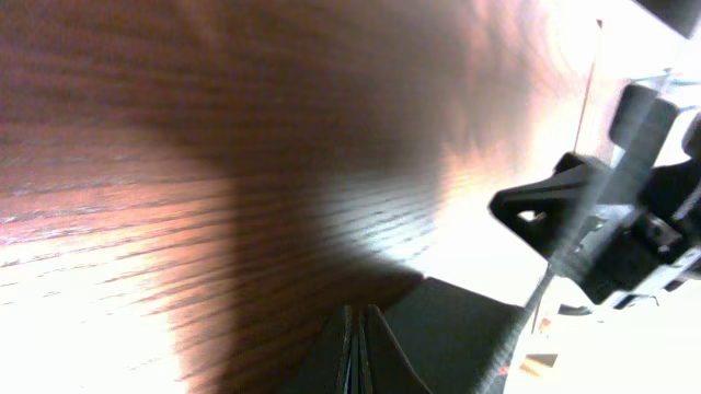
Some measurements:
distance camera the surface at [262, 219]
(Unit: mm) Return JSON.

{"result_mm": 153}

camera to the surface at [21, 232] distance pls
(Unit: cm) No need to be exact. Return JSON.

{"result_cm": 9}

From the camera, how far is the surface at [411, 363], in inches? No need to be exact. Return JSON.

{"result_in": 8}

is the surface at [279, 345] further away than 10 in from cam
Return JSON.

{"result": false}

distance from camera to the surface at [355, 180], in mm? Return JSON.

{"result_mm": 199}

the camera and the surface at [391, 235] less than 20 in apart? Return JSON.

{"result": true}

